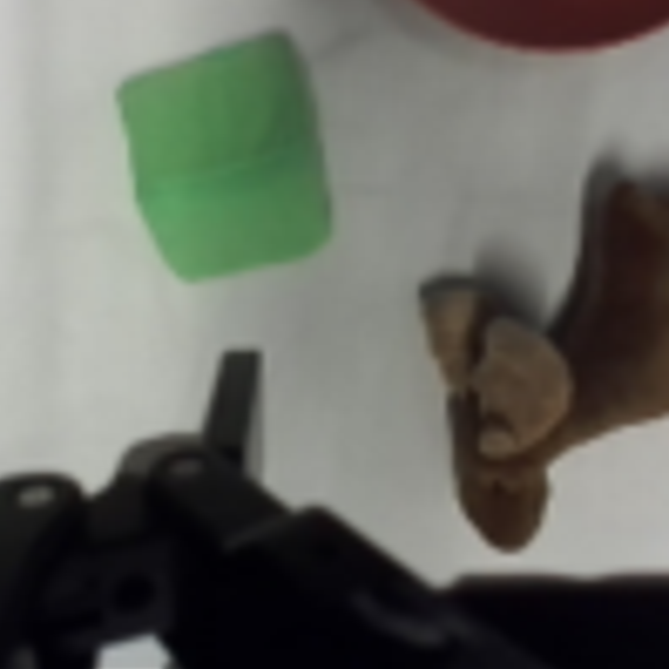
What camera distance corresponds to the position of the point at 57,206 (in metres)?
0.389

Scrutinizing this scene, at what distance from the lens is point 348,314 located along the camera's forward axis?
0.411 metres

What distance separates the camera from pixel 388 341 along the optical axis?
1.366 ft

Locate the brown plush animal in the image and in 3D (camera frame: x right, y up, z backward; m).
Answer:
(645, 327), at (0.137, 0.003, -0.359)

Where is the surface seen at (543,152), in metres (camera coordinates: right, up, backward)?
(0.099, 0.086, -0.378)

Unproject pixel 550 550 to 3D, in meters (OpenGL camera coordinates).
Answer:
(0.120, -0.120, -0.467)

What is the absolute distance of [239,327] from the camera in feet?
1.358

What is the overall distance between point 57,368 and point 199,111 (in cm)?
16.2

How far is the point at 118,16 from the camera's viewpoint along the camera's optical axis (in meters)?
0.355

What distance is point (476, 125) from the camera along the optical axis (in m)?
0.373

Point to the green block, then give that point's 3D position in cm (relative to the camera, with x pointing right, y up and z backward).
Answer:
(226, 158), at (-4.5, 7.4, -33.7)

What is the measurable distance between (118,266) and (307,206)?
11.0 centimetres

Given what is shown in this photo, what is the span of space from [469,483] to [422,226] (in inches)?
4.98

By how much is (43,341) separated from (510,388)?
0.761ft

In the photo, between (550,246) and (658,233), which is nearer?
(658,233)

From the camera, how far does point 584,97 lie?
368mm

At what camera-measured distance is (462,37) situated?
358 millimetres

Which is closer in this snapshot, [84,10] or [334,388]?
[84,10]

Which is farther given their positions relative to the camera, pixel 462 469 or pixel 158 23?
pixel 462 469
